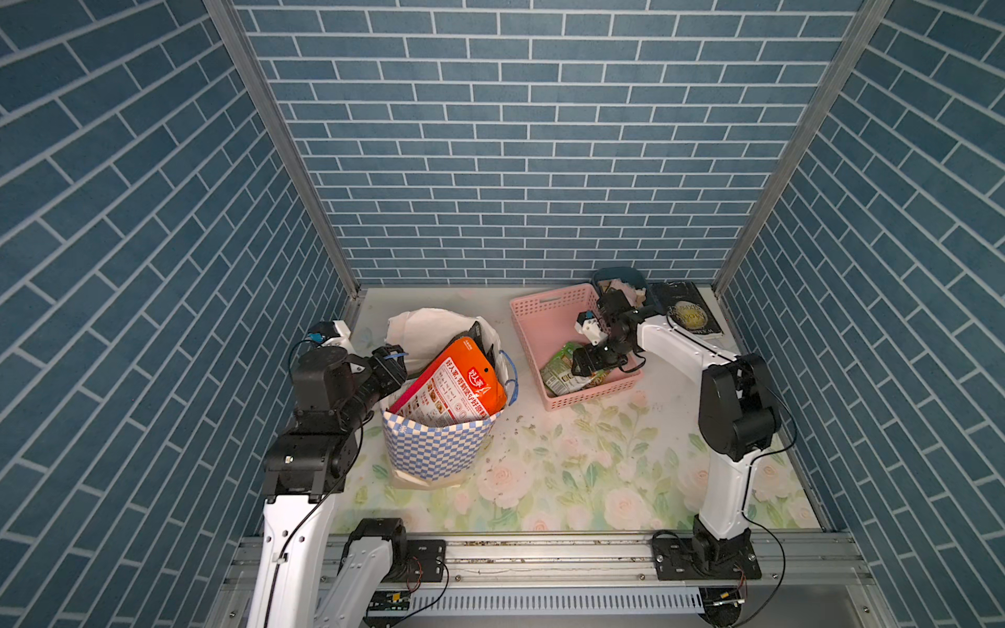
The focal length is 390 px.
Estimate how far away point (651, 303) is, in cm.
114.0
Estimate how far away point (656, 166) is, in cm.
96.7
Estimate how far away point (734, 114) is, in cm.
87.5
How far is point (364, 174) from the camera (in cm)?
98.3
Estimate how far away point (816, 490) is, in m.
0.881
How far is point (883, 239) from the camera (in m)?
0.712
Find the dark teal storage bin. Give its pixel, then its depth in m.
(629, 274), 1.203 m
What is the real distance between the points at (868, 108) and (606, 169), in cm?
51.1
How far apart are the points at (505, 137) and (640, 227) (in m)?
0.459
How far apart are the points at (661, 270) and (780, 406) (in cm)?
50.2
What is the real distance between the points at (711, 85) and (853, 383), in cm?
68.3
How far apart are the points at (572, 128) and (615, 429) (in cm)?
71.9
